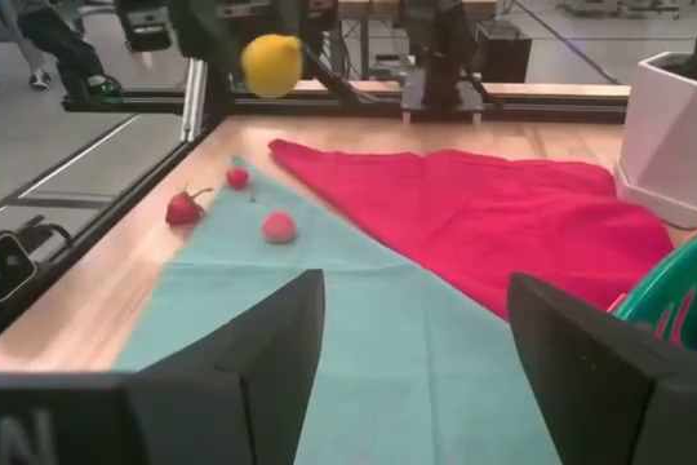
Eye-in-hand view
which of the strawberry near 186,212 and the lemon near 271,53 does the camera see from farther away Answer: the strawberry
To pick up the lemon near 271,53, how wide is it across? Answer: 4.6 cm
